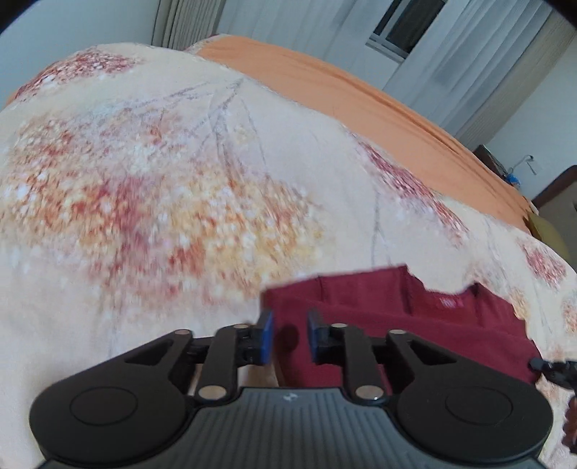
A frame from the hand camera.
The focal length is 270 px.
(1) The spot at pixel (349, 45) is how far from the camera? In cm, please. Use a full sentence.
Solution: The camera sees the spot at pixel (349, 45) at a depth of 155.6 centimetres.
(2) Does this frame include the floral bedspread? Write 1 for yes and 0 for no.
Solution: 1
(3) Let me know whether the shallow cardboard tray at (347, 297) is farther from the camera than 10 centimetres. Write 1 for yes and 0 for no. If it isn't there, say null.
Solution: null
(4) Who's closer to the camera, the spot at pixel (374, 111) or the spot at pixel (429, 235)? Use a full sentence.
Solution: The nearer to the camera, of the spot at pixel (374, 111) and the spot at pixel (429, 235), is the spot at pixel (429, 235).
